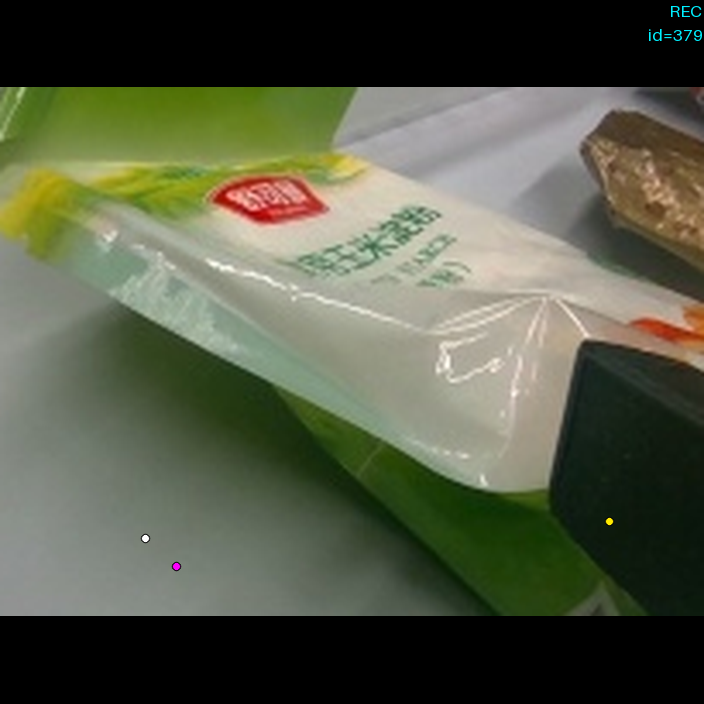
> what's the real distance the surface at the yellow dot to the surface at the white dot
9.4 cm.
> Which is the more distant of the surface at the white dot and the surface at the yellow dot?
The surface at the white dot.
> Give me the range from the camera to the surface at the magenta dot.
14.9 cm.
